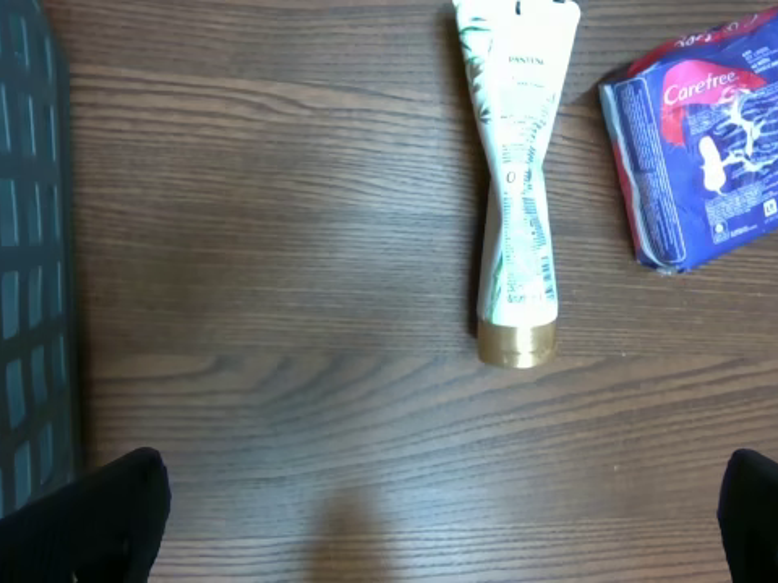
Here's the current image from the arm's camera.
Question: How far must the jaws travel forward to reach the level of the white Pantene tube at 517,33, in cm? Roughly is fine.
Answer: 25 centimetres

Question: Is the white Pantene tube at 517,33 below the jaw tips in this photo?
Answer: no

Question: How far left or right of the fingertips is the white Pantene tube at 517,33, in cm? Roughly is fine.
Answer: right 4 centimetres

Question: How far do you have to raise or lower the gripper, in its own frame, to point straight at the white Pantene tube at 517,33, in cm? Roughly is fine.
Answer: up 7 centimetres

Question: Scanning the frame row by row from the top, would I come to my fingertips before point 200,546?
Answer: yes

